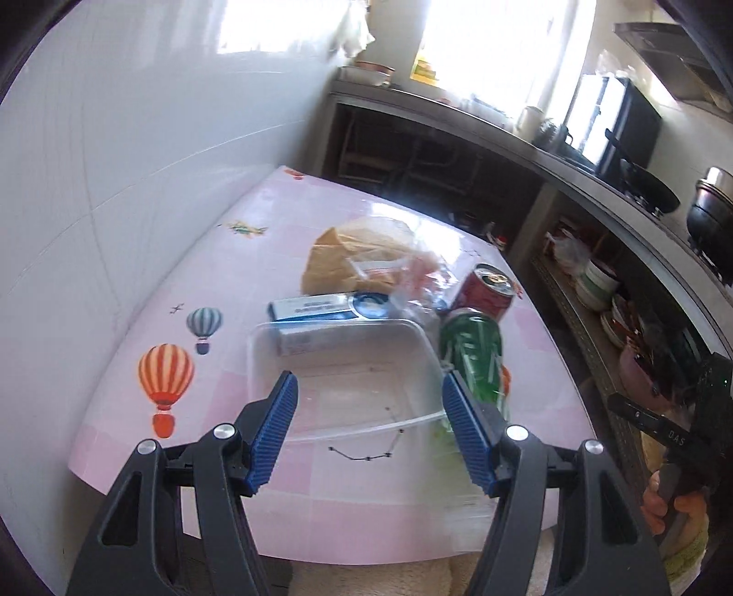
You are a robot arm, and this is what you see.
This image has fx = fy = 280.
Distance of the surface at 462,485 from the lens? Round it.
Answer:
~8 inches
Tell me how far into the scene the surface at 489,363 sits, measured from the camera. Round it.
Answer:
~9 inches
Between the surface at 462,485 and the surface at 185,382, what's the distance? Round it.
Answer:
~10 inches
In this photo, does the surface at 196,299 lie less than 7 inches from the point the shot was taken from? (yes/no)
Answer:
no
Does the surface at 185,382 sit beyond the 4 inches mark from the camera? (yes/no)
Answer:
yes
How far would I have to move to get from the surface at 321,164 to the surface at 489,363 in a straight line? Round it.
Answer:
~48 inches
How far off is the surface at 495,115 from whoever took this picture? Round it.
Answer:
~50 inches
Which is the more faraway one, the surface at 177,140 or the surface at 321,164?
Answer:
the surface at 321,164
